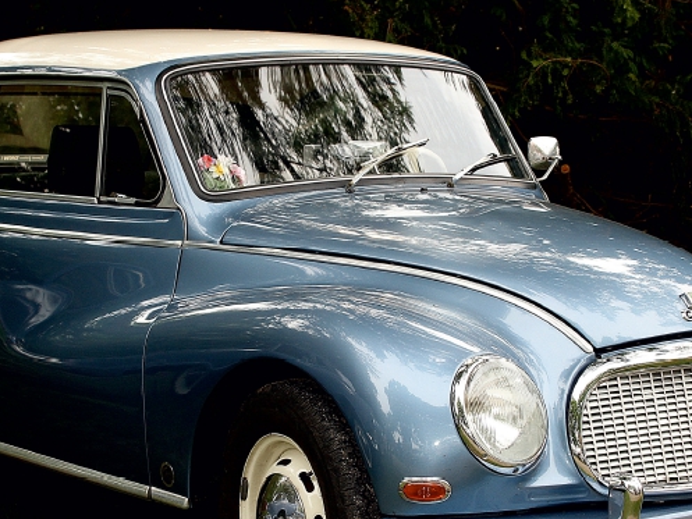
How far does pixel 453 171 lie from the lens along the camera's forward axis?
5.18m

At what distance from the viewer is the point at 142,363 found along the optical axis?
4.43m

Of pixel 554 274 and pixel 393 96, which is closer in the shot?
pixel 554 274

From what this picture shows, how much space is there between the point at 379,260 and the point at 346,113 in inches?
41.1

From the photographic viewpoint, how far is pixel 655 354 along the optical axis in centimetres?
381

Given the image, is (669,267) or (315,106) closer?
(669,267)

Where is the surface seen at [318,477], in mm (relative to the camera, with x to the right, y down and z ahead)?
(-79, 619, 3813)

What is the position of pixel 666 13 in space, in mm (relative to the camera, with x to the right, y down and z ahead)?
(1890, -1454, 8025)

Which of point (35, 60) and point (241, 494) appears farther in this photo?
point (35, 60)

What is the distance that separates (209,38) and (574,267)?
188 centimetres

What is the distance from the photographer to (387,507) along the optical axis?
11.8 ft

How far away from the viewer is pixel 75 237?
492 centimetres

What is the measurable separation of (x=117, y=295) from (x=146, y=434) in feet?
1.74

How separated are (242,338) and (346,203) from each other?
2.67 feet

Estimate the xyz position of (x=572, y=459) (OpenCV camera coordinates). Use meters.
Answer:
(0.61, 0.54, 3.64)

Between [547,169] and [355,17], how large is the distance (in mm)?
3439

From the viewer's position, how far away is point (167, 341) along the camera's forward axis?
4.34 m

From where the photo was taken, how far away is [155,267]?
4.63m

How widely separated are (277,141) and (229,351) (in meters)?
1.05

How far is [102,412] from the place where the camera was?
4.59 metres

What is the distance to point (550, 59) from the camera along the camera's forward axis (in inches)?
313
